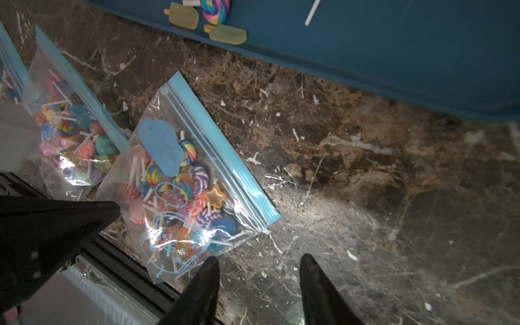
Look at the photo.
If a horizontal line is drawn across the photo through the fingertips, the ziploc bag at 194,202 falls above it.
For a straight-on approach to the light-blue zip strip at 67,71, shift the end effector 21.2 cm to the left and 8.1 cm up.
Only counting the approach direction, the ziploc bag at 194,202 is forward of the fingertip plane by 7.7 cm.
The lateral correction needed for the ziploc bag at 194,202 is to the left.
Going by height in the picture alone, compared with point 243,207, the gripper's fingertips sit lower.
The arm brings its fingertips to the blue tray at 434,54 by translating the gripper 9.7 cm to the right, 9.2 cm up and 5.4 cm forward.
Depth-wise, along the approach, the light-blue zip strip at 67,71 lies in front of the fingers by 15.6 cm.
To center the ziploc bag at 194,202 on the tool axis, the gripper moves 6.3 cm to the left and 2.3 cm down.
